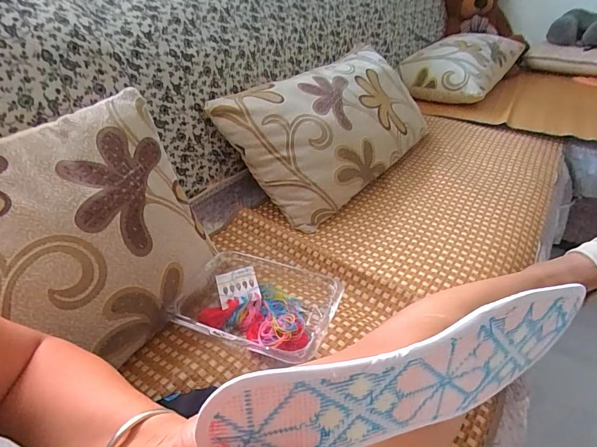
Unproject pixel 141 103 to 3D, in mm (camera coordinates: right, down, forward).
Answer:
(-241, -185, 572)

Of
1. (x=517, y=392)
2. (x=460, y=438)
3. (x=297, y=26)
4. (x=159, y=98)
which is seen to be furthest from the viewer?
(x=297, y=26)

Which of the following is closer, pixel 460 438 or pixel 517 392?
pixel 460 438

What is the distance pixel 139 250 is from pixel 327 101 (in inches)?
22.04

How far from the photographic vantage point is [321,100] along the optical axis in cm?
85.0

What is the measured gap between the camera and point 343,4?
123.6 centimetres

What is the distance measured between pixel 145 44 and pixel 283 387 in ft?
2.437

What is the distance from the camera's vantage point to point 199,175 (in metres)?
0.788

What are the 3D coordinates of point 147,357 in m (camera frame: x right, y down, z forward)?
(-0.221, 0.196, 0.535)

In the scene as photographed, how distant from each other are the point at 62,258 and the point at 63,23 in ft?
1.375

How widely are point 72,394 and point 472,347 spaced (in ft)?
0.947

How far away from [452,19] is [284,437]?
7.116 ft

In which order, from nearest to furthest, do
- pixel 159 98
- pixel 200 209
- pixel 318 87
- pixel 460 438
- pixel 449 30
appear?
pixel 460 438
pixel 159 98
pixel 200 209
pixel 318 87
pixel 449 30

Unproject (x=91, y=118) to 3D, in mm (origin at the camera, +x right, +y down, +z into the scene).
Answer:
(-293, -149, 525)

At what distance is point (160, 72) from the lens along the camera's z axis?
0.712m

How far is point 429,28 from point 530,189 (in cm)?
123.9

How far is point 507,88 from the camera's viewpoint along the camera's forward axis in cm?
146.1

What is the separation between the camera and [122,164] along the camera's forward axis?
1.693 feet

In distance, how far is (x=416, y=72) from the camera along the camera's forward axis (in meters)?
1.399

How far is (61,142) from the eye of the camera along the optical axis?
49.4 cm

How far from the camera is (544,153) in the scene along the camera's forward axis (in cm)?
106.7

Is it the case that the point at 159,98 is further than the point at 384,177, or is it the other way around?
the point at 384,177
